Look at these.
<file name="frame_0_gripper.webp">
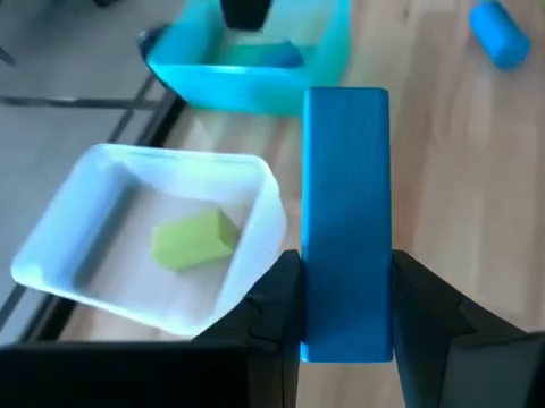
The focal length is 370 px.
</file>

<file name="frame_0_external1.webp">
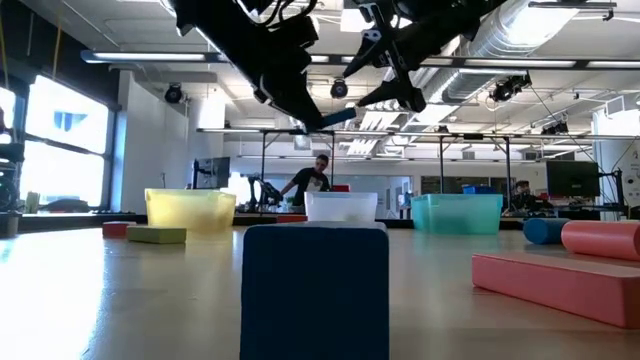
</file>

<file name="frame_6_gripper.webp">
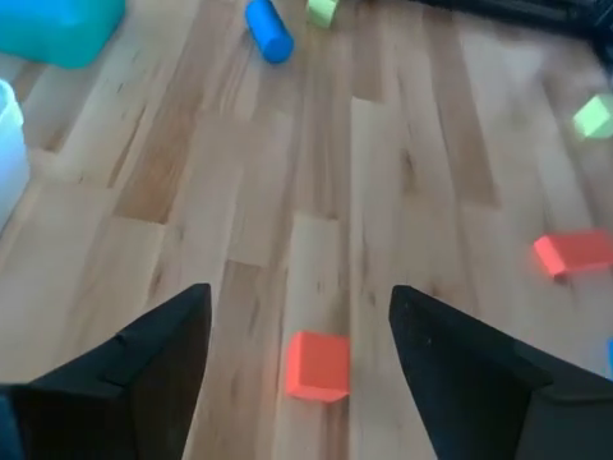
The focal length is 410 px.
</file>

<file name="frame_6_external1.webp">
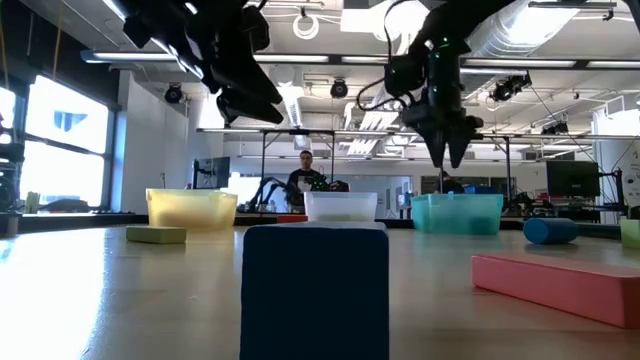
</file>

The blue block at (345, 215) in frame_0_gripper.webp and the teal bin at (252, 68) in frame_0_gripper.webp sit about 0.262 m from each other.
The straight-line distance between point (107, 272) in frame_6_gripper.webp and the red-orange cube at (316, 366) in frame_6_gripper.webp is 0.142 m.
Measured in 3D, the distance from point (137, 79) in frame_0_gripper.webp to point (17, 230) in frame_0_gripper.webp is 0.985 m.
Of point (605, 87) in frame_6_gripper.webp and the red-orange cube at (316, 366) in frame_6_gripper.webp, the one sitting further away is point (605, 87) in frame_6_gripper.webp.
